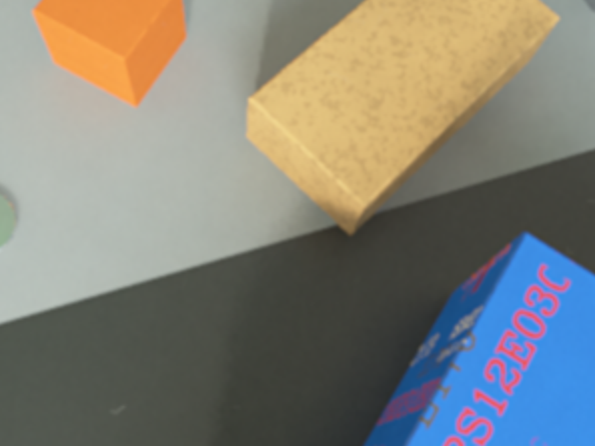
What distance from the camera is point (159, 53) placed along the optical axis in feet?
0.92

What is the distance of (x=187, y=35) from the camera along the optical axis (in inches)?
11.84

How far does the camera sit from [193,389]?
0.26 metres

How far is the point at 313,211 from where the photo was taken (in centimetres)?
28.2

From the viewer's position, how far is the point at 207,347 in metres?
0.26

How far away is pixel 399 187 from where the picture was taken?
28.5cm

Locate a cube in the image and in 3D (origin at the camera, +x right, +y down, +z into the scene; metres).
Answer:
[113, 21], at (-0.061, -0.067, 0.261)

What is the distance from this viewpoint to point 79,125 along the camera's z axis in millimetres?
285

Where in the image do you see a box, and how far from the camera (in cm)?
(397, 79), 26.5 cm

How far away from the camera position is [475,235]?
0.28 metres

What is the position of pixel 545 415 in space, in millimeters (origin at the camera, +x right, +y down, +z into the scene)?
(63, 49, 191)
